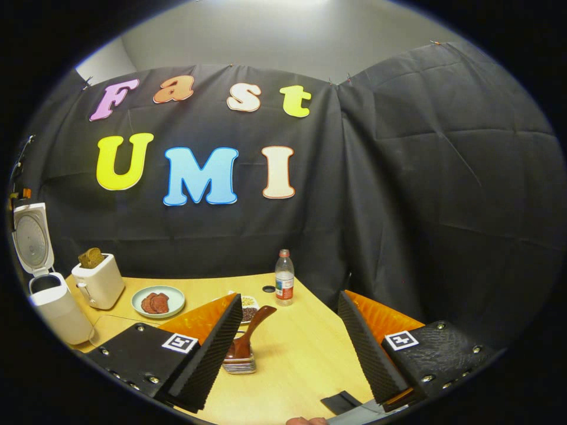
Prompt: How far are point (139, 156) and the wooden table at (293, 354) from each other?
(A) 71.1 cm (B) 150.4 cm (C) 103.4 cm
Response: (C) 103.4 cm

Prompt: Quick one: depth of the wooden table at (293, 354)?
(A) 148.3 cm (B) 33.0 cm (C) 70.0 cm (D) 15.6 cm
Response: (B) 33.0 cm

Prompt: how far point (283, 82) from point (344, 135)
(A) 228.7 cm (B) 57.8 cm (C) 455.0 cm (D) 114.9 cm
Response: (B) 57.8 cm

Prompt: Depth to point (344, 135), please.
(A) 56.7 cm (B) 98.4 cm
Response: (B) 98.4 cm

